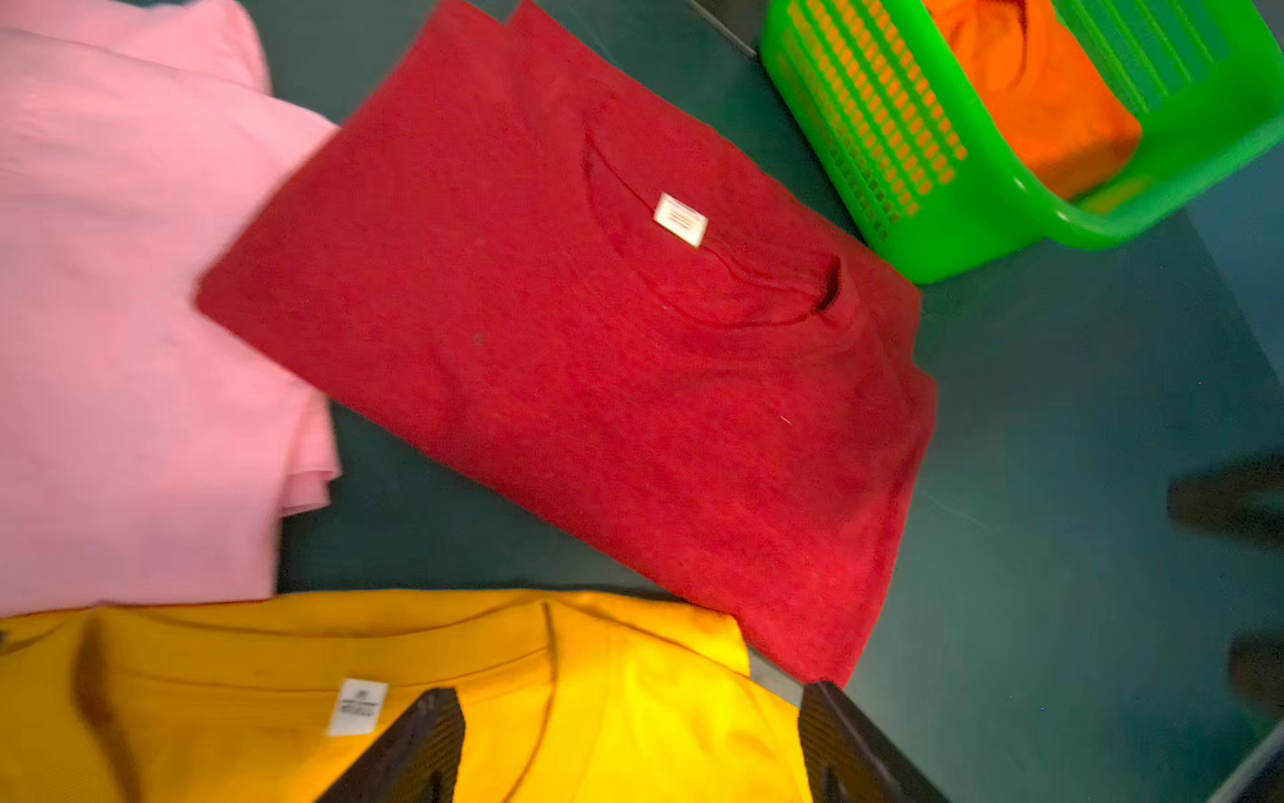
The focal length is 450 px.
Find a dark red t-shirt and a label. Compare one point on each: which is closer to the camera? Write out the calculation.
Dark red t-shirt: pixel (693, 399), depth ≈ 21.0 cm
Label: pixel (679, 219), depth ≈ 23.2 cm
Comparison: 21.0 < 23.2
Closer: dark red t-shirt
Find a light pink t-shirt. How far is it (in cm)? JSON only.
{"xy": [167, 441], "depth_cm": 14.9}
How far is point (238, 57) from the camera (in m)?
0.190
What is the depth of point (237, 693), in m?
0.141
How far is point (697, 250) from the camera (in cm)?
23.1
